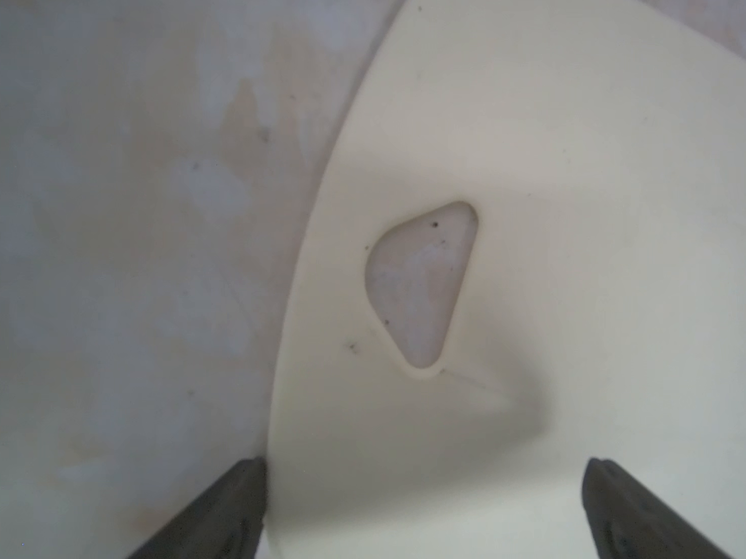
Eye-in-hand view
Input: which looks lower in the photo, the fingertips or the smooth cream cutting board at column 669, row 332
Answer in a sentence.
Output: The fingertips are lower in the photo.
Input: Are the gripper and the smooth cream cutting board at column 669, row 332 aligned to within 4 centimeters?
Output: no
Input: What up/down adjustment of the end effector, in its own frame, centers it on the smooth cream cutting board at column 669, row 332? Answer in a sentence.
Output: The up/down offset of the smooth cream cutting board at column 669, row 332 from the tool axis, in the gripper's own frame, is 2.1 centimeters up.
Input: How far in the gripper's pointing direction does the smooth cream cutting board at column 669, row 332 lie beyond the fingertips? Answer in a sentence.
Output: Only counting the approach direction, the smooth cream cutting board at column 669, row 332 is forward of the fingertip plane by 2.7 centimeters.
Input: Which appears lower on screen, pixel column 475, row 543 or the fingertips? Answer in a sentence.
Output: Pixel column 475, row 543 is lower in the image.
